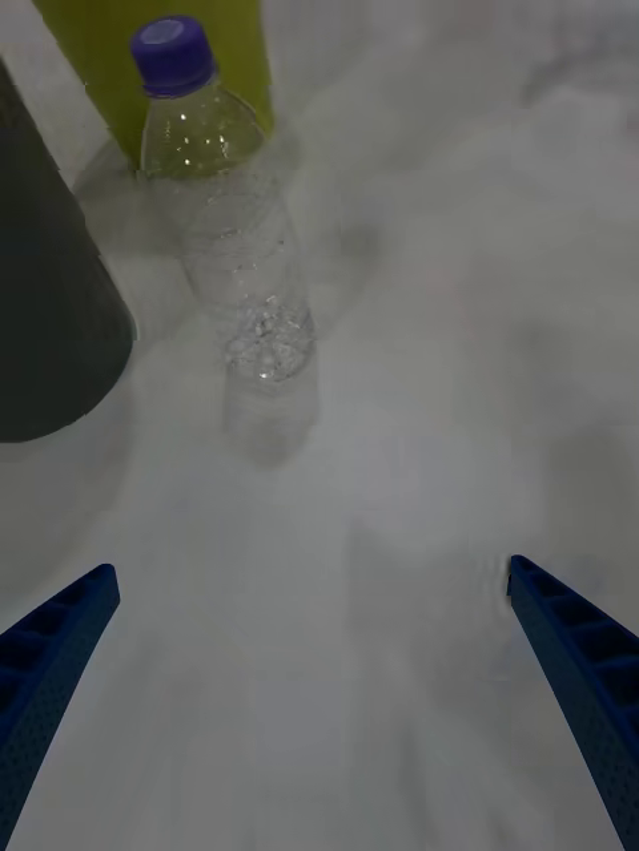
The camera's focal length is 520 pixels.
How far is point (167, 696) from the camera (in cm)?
27.7
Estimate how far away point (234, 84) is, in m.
0.438
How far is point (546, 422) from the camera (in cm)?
32.3
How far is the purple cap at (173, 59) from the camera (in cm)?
21.4
